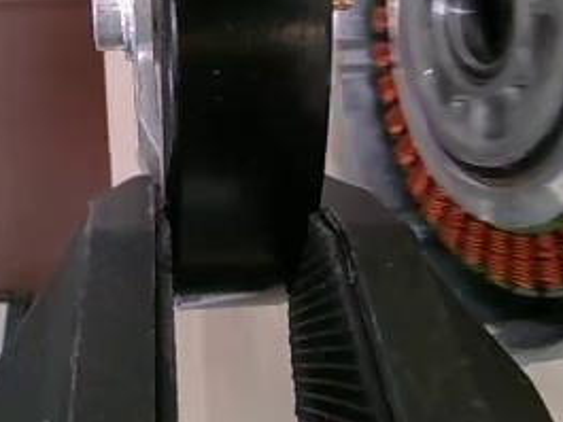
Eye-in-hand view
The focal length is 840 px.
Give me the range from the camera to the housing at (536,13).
around 113 millimetres
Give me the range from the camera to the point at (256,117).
around 77 millimetres
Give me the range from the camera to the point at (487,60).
around 125 millimetres
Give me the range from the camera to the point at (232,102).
around 76 millimetres
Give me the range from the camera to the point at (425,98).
around 142 millimetres
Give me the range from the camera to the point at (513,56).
around 119 millimetres
